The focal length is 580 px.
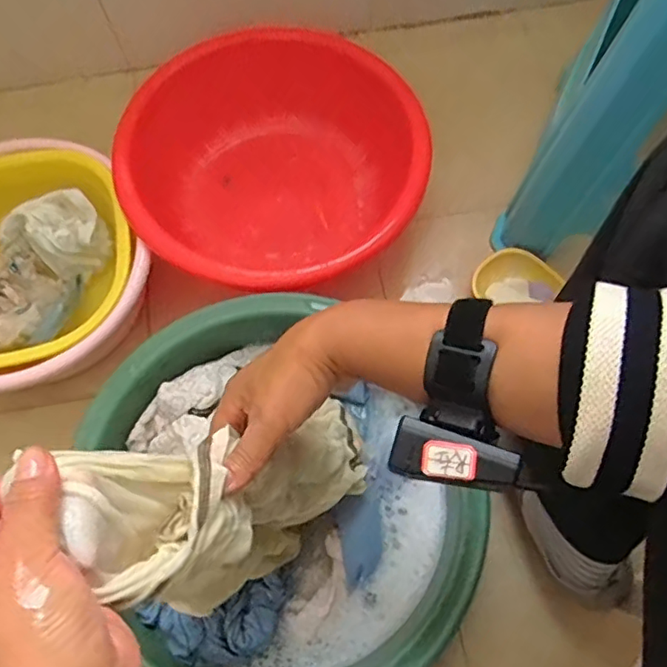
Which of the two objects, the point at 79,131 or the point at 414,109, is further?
the point at 79,131

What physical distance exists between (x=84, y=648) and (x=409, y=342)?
0.209m

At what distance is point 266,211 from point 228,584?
49.2 cm

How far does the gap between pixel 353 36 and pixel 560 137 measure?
0.427m

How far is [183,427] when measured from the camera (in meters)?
0.566

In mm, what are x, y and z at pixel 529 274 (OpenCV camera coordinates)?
(243, -73, 721)

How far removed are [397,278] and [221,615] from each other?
1.500 feet

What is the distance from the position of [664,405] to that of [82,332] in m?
0.555

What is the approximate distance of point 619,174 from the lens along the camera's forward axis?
0.676 m

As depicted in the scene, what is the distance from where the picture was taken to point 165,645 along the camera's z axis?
504 millimetres

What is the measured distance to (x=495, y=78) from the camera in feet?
3.177

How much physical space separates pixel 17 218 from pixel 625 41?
0.666m

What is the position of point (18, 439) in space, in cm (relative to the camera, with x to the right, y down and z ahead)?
(-41.4, 13.9, 76.2)

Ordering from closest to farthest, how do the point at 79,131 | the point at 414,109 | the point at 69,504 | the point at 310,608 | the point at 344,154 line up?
the point at 69,504, the point at 310,608, the point at 414,109, the point at 344,154, the point at 79,131

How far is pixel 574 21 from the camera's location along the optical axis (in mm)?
913

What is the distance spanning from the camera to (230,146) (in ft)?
2.696

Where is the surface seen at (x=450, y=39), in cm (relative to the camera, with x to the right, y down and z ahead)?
(19.7, -49.5, 97.7)

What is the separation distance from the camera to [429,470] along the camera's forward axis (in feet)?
1.043

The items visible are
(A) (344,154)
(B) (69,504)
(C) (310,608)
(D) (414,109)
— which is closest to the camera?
(B) (69,504)

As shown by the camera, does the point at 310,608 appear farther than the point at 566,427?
Yes

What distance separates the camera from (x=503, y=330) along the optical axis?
0.306 m

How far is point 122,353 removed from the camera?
2.374 ft
